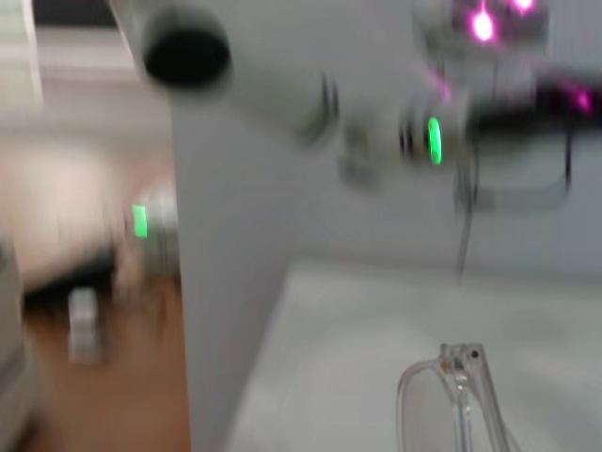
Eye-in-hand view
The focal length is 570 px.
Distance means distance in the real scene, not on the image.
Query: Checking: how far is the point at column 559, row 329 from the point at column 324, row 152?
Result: Best guess: 0.318 m.
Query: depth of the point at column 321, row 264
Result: 0.702 m.
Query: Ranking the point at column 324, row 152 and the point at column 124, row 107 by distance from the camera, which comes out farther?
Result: The point at column 124, row 107 is the more distant one.
